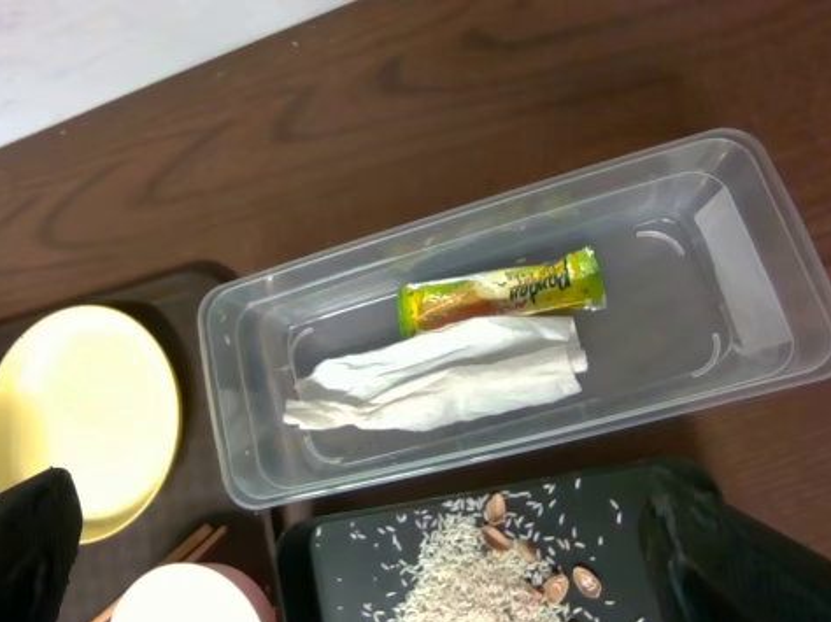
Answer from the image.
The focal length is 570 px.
[request] where's the chopstick at (x=200, y=542) from the tool tip, lateral vertical and depth
[cm] Return JSON. Positive means left and down and forward.
[reply] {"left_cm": 11.5, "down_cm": 25.9, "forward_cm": 24.0}
[request] Please say if the yellow plate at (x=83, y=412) is on the left or right of the tool. Return JSON.
[reply] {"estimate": "left"}
[request] Does the yellow-green snack wrapper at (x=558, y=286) lie on the left-hand or right-hand side of the gripper? Return JSON.
[reply] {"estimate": "right"}
[request] With 10 centimeters more along my pointing direction, would I still be short of the yellow plate? Return JSON.
[reply] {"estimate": true}
